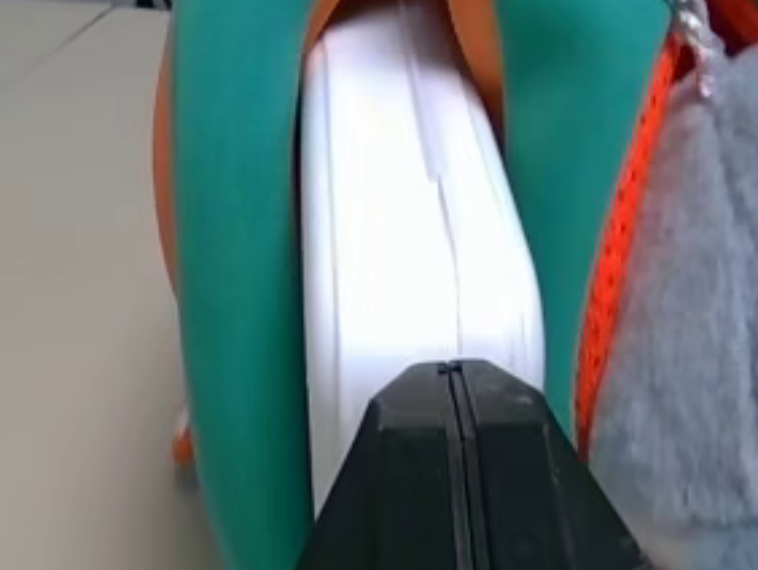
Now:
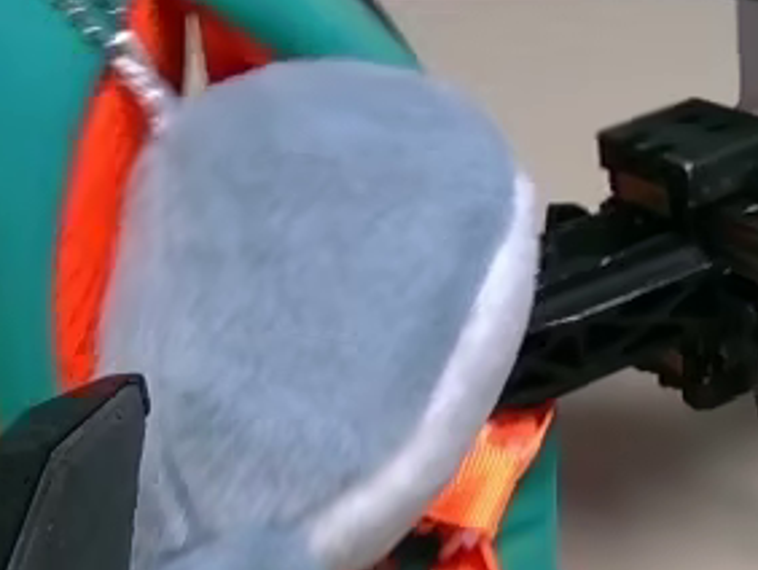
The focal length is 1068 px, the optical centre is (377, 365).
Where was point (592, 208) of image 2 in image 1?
out of view
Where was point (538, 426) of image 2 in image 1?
out of view
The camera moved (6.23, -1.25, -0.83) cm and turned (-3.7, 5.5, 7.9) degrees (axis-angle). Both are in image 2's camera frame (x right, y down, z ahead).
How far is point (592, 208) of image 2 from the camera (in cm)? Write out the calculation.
Same point in image 1: out of view, so can't triangulate
Depth ≈ 52.6 cm
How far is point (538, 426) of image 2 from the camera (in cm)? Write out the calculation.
Same point in image 1: out of view, so can't triangulate
Depth ≈ 24.9 cm
